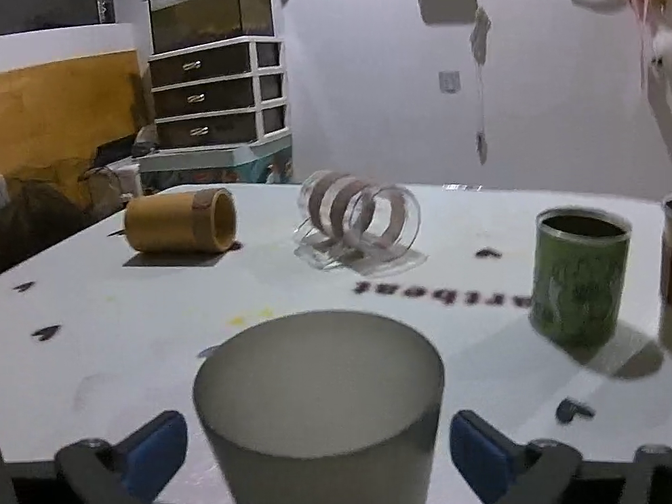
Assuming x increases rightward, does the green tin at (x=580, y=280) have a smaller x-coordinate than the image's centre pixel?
no
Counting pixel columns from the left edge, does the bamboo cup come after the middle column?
no
